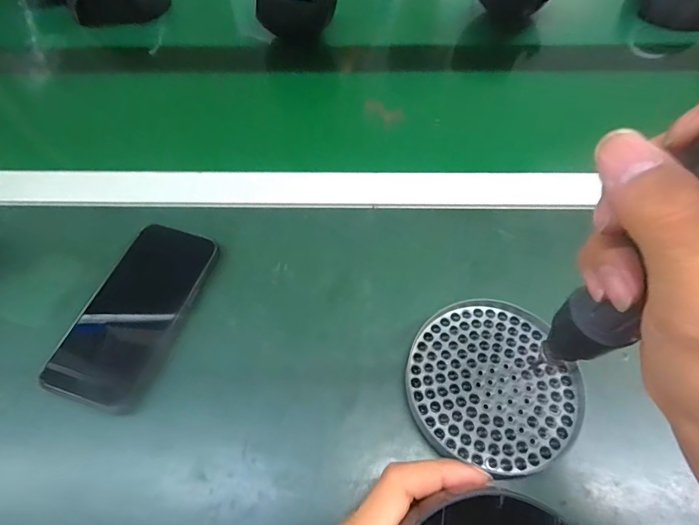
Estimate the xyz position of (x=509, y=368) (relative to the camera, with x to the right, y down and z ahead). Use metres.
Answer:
(0.111, 0.074, 0.285)

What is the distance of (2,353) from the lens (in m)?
0.30

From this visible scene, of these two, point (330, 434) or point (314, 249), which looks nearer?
point (330, 434)

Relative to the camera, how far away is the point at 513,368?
28.5 cm

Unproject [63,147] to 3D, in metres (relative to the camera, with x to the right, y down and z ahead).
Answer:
(-0.697, -0.281, 1.000)

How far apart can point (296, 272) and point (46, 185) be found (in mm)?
281

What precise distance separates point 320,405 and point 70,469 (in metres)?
0.17

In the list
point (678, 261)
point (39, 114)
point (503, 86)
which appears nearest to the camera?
point (678, 261)

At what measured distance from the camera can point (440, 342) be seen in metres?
0.29

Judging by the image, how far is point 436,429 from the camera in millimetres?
264

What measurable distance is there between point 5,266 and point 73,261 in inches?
2.13

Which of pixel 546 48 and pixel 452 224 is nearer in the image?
pixel 452 224

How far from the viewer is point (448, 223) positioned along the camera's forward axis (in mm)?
367

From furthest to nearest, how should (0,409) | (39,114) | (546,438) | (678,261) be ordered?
(39,114) > (0,409) > (546,438) > (678,261)

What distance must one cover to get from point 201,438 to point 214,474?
0.03 metres

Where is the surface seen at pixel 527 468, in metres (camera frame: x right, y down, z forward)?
(0.109, 0.126, 0.252)

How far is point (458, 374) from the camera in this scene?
0.28 meters

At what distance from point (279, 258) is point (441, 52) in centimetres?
45.3

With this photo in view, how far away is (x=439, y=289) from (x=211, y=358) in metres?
0.19

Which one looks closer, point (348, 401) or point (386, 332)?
point (348, 401)

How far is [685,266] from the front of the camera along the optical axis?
4.57 inches

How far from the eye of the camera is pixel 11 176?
0.41 m

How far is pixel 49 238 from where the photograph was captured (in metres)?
0.36
